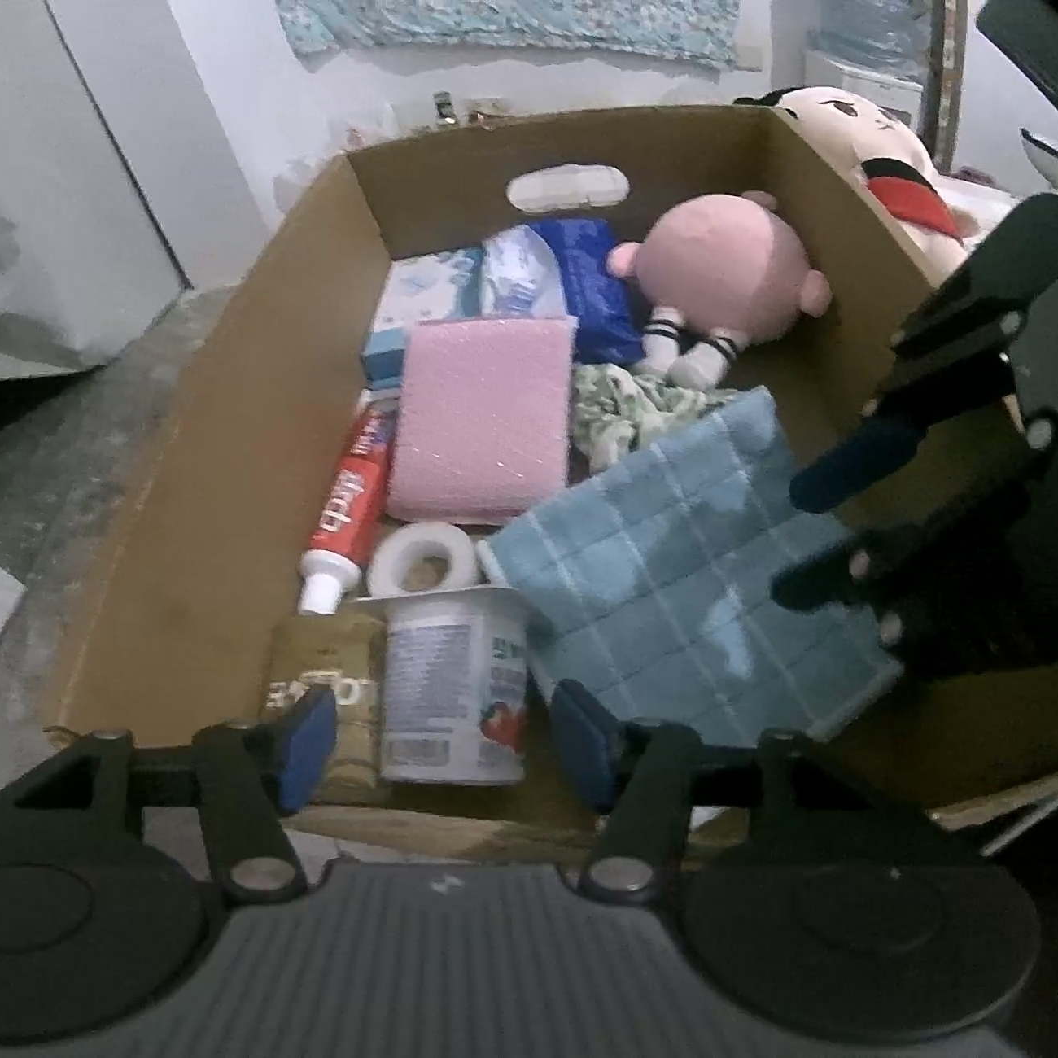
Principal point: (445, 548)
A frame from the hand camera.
> Output the position of the pink sponge relative to the camera: x, y, z in m, axes x forward, y right, z down.
(0.265, 0.018, -0.065)
> Along the camera axes (x forward, y right, z down), how far is the large plush toy from the camera in each direction? Give signed values in m.
(0.254, 0.283, -0.280)
> Hey, could you tell me where the pink plush doll sits relative to the gripper camera? Give me x, y, z in m, with the axes defined as x forward, y right, z down.
(0.254, 0.144, -0.146)
> Where would the white tape roll be in the camera's coordinate system (x forward, y right, z down)? Give x, y, z in m.
(0.265, -0.008, -0.009)
> I need the 3D location of the red toothpaste tube in the camera's coordinate frame (x forward, y right, z down). What is it in m?
(0.270, -0.040, -0.029)
